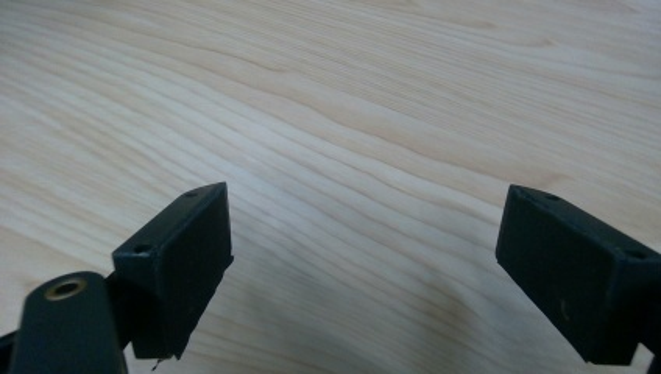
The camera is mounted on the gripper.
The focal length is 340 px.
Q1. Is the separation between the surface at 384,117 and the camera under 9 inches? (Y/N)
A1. Y

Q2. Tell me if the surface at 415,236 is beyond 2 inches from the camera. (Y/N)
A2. Y

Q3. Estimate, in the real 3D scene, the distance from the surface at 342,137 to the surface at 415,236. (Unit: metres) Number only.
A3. 0.052

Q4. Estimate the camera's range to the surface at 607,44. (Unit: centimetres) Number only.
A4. 19.2

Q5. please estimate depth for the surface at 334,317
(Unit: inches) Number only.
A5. 4.2

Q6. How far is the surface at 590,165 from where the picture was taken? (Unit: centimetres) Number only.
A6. 14.3

